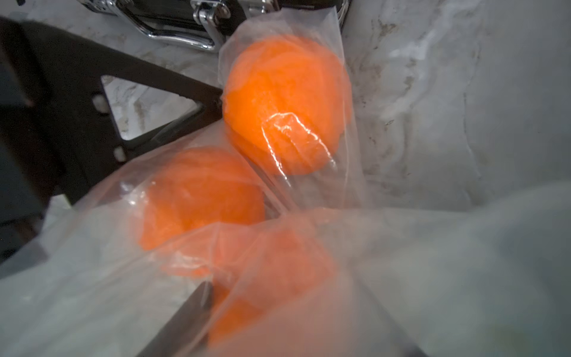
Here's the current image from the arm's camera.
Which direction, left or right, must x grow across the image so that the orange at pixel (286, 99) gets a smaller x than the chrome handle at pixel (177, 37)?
Left
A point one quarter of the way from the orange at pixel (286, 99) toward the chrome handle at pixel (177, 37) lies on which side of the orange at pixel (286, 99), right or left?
Left
